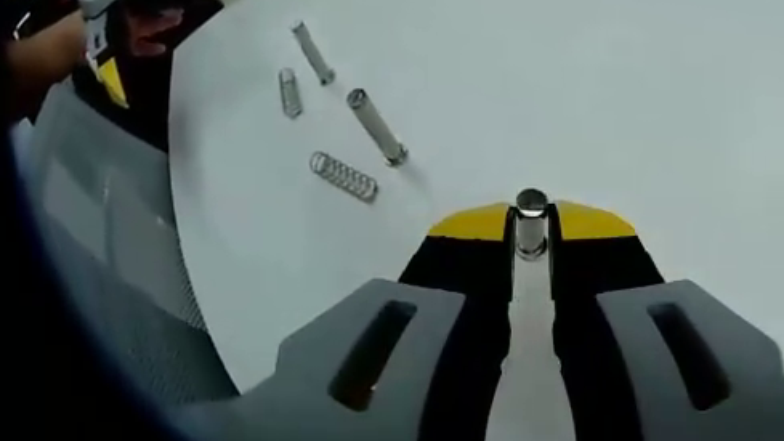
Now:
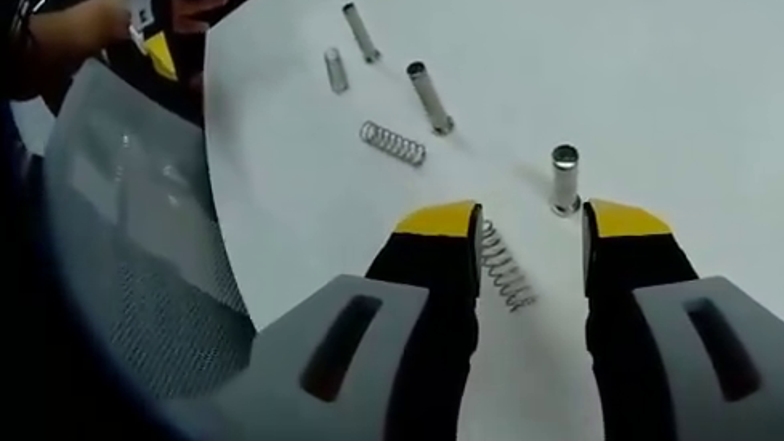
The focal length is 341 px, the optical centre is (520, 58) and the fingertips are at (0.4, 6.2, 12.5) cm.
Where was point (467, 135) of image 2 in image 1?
[423, 164]
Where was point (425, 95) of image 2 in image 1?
[371, 125]
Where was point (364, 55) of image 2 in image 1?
[319, 76]
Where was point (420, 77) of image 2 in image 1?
[362, 106]
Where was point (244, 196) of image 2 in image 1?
[204, 226]
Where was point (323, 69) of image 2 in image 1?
[277, 91]
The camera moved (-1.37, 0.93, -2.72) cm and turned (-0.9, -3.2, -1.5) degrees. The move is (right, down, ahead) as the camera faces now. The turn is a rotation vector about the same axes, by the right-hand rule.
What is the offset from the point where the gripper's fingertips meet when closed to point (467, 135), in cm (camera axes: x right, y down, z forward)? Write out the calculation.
Same point in image 1: (423, 164)
Lens distortion: too large to triangulate
Depth ≈ 22.1 cm
Right of the camera ≈ -3.6 cm
Down from the camera ≈ 5.1 cm
Offset = (right, down, depth) - fingertips = (-3.6, 5.1, 22.1) - (0.4, 6.2, 12.5) = (-4.0, -1.1, 9.6) cm
Between the fingers? no
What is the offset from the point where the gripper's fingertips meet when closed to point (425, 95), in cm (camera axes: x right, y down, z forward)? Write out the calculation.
Same point in image 1: (371, 125)
Lens distortion: too large to triangulate
Depth ≈ 20.0 cm
Right of the camera ≈ -5.8 cm
Down from the camera ≈ 2.2 cm
Offset = (right, down, depth) - fingertips = (-5.8, 2.2, 20.0) - (0.4, 6.2, 12.5) = (-6.2, -4.0, 7.5) cm
Between the fingers? no
